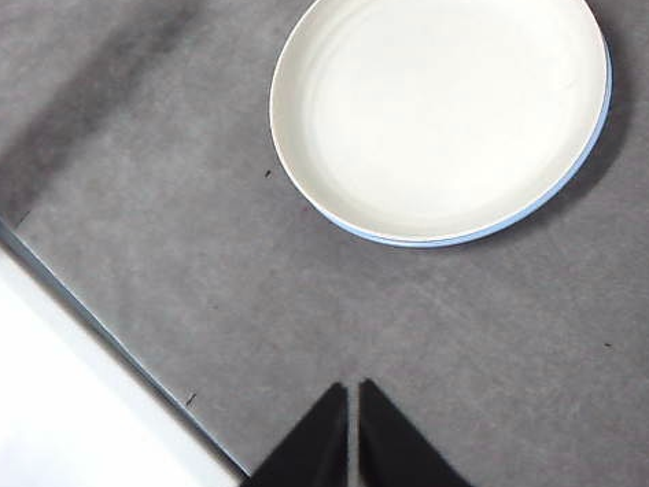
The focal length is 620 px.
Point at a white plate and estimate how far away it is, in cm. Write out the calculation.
Location: (441, 84)
Edges: (287, 169), (592, 16)
Size in the image = √((592 - 287)² + (169 - 16)²) = 341 px
Physical size ≈ 20.0 cm
Depth = focal length × physical size / size in the image = 620 × 20.0 / 341 = 36.4 cm
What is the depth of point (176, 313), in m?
0.409
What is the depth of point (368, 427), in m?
0.100
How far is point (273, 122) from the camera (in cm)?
40.4
